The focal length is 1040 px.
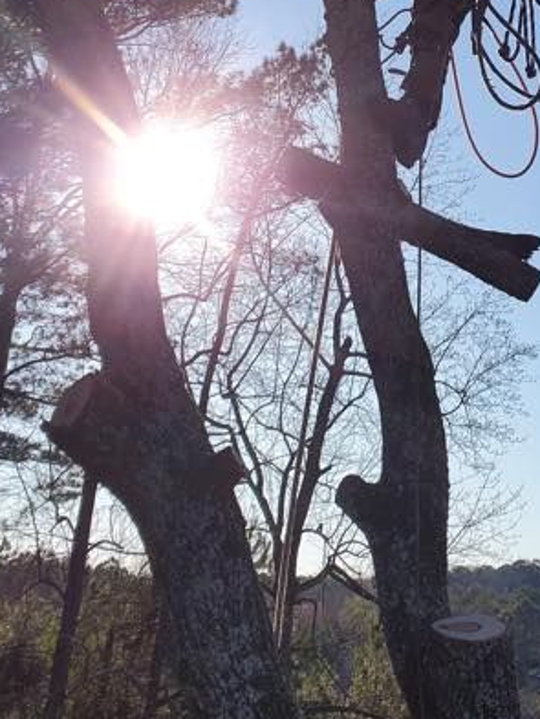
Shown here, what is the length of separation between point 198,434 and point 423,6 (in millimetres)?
2032

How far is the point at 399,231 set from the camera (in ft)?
12.0

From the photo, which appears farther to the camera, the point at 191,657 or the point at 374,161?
the point at 374,161

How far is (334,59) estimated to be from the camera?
386 cm

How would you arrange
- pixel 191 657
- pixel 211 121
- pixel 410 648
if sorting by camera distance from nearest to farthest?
pixel 191 657 < pixel 410 648 < pixel 211 121

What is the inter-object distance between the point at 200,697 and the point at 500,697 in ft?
3.19

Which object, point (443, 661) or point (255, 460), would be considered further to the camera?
point (255, 460)

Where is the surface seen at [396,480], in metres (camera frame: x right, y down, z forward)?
(0.42, 0.39, 3.51)

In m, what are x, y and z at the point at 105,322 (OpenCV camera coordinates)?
(-0.47, -0.11, 3.03)

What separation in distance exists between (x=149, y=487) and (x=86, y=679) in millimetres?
12277

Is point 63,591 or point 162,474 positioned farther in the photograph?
point 63,591

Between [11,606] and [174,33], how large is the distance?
1004 centimetres

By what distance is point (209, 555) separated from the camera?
2.87 metres

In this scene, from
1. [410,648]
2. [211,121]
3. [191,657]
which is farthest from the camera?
[211,121]

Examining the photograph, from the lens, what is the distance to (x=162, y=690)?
14.3m

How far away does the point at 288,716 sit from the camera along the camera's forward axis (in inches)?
112

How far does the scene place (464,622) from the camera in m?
3.38

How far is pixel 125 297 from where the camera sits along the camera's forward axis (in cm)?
302

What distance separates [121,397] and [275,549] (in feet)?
34.4

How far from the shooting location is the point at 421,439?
139 inches

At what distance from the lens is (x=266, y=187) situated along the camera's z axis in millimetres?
10858

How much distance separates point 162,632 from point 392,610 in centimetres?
985

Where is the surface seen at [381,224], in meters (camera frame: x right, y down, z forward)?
(0.39, -0.48, 3.62)
